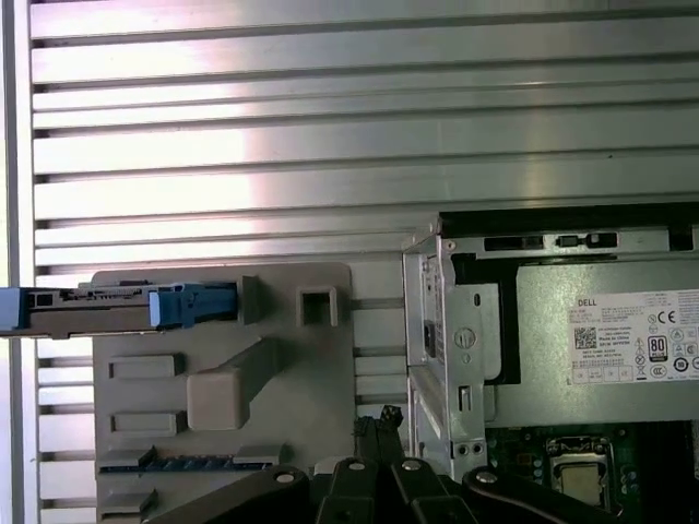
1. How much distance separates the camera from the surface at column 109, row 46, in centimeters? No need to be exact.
About 37 cm.
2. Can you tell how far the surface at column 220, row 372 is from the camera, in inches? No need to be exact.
About 9 in.
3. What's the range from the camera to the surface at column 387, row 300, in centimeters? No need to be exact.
About 36 cm.
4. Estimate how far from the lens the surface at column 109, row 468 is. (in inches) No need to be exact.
About 13 in.
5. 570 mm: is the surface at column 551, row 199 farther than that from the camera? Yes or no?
No.
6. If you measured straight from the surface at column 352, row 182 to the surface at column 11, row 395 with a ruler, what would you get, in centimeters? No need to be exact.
About 34 cm.
